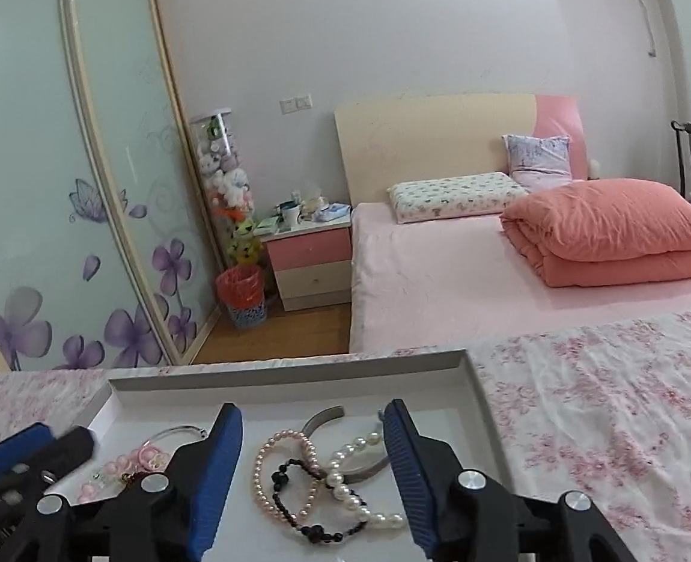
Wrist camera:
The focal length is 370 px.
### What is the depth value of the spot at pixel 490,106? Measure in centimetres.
Depth: 182.7 centimetres.

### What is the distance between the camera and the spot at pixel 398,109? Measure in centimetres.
Approximately 187.9 centimetres.

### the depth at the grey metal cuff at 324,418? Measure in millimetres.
Roughly 258 millimetres.

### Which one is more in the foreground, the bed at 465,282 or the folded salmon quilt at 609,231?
It looks like the folded salmon quilt is nearer.

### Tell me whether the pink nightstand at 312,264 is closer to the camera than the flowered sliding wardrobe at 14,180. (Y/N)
N

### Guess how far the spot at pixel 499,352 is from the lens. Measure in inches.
About 12.0 inches from the camera.

